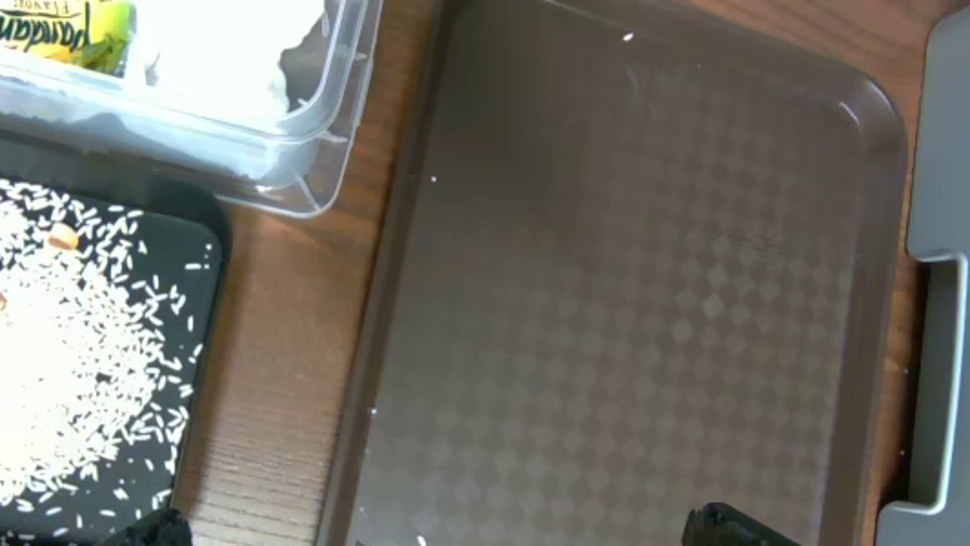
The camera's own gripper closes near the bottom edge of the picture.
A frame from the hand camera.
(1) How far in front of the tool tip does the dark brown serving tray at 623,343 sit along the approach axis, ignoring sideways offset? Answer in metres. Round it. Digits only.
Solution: 0.22
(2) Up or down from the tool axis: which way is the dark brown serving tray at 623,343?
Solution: down
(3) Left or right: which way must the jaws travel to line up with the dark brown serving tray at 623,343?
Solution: right
